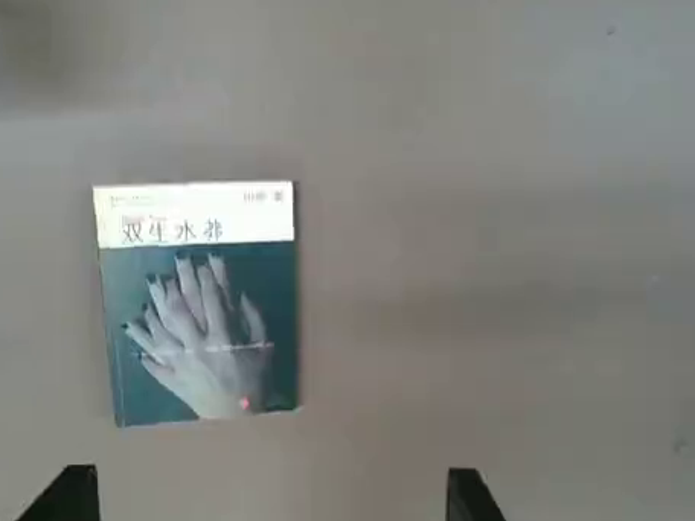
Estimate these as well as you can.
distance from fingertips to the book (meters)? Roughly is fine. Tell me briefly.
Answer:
The distance separating the book from the fingertips is 0.37 metres.
